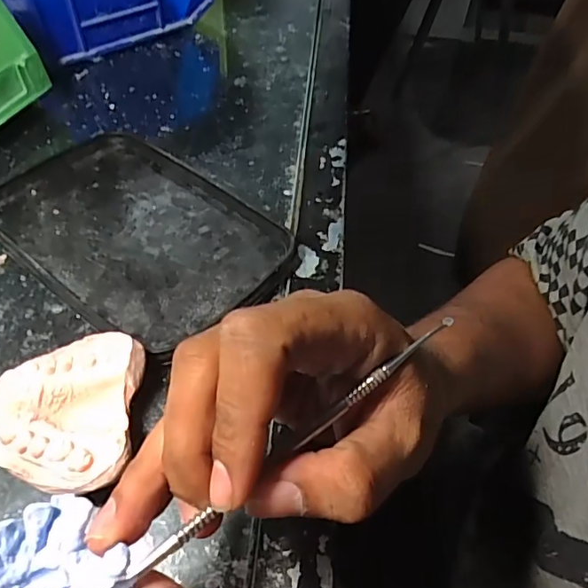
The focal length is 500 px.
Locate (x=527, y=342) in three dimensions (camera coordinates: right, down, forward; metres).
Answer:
(0.144, 0.030, 0.309)

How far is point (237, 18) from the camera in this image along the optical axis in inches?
20.34

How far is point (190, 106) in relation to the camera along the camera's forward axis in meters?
0.417

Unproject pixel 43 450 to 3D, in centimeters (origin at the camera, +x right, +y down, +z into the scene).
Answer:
(-10.1, 6.3, 20.0)

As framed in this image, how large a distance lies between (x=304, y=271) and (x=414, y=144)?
4.970 feet

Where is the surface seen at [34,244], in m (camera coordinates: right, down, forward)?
(-0.156, -0.030, 0.305)

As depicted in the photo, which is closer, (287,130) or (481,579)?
(481,579)

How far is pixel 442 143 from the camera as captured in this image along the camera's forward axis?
66.45 inches

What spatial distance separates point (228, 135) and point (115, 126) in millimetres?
89

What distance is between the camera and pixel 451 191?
167.2 cm

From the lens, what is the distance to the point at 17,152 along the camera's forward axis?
14.53 inches

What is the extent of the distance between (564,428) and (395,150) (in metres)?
1.512

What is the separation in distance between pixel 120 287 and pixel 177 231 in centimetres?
5.4

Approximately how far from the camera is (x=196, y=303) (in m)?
0.279

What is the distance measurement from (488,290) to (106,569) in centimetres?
29.4

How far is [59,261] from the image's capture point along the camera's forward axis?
298 millimetres

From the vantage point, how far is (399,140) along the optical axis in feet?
5.608

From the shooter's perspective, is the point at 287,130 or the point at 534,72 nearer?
the point at 287,130

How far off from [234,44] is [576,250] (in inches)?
13.60

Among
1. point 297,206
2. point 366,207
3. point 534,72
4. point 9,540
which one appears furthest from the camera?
point 366,207

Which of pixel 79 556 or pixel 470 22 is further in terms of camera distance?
pixel 470 22

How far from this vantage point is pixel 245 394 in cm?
13.5

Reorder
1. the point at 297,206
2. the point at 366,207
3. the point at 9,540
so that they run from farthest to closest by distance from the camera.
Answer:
the point at 366,207
the point at 297,206
the point at 9,540
